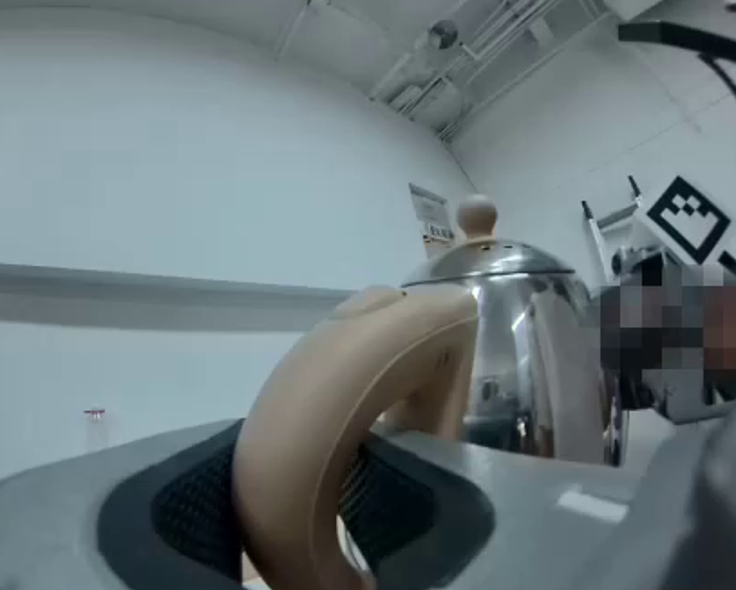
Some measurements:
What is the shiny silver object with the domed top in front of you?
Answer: It is a metal kettle.
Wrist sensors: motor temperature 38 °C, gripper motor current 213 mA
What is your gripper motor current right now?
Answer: My gripper motor current is 213 mA.
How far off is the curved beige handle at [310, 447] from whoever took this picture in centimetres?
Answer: 7.6cm
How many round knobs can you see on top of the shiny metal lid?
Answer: Just one
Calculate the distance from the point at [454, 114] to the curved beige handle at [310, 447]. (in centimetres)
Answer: 299.6cm
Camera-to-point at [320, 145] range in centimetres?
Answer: 132.9cm
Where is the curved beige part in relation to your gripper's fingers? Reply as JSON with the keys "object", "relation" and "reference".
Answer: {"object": "curved beige part", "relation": "between", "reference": "gripper fingers"}
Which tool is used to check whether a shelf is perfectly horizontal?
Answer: A spirit level
